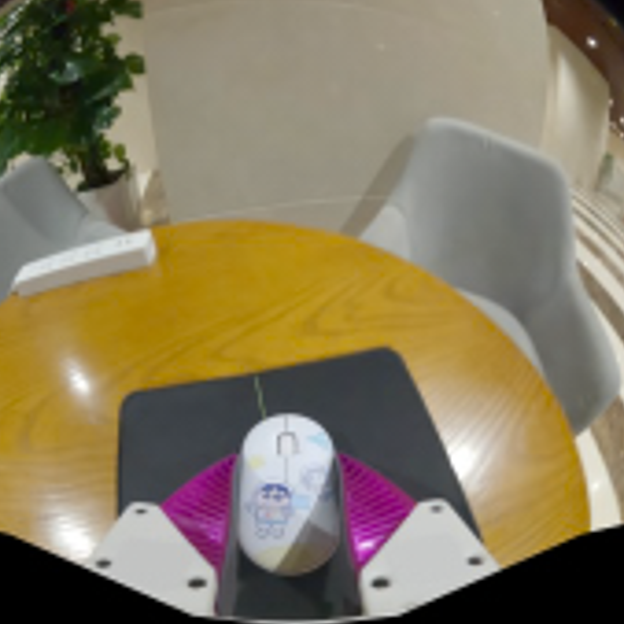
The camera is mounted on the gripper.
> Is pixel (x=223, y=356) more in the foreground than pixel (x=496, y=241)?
yes
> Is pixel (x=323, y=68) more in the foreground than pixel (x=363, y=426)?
no
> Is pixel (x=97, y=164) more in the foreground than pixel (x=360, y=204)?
no
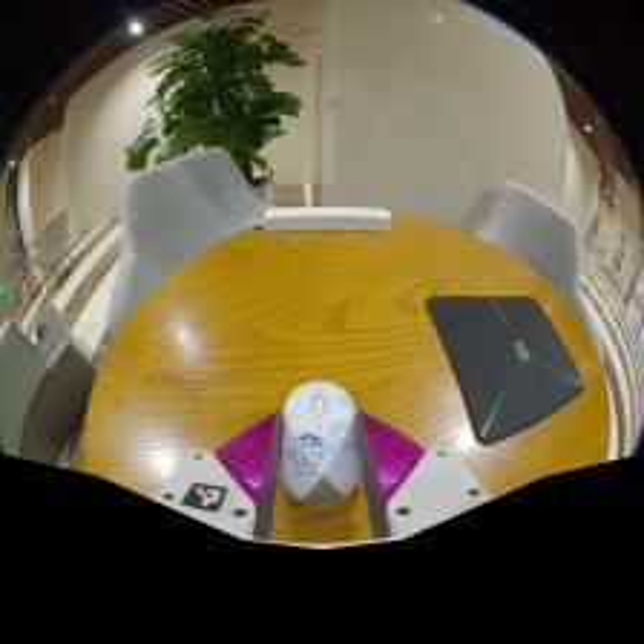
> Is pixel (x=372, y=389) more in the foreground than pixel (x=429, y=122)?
yes
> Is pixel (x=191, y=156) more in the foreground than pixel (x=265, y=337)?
no
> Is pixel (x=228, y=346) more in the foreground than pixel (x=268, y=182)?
yes
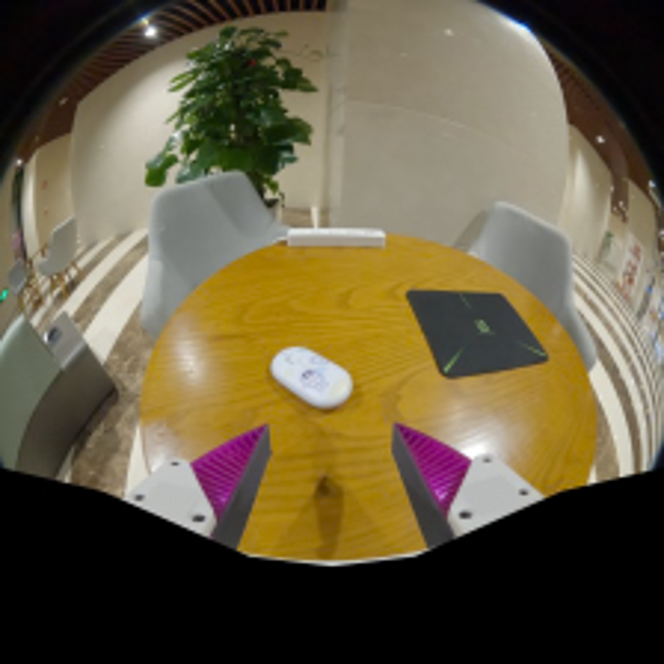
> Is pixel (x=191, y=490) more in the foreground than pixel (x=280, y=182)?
yes
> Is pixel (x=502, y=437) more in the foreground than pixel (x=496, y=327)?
yes
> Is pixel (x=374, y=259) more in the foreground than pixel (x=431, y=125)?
yes
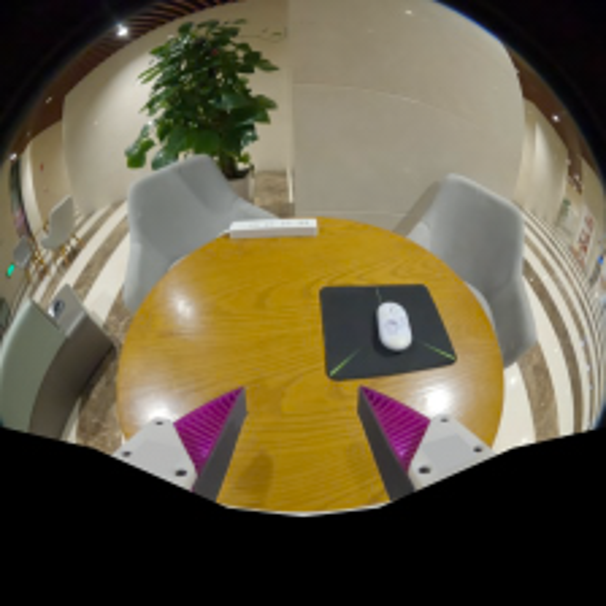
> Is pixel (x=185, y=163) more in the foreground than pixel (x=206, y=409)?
no
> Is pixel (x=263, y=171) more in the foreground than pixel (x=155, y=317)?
no
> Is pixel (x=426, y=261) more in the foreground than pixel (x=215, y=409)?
no
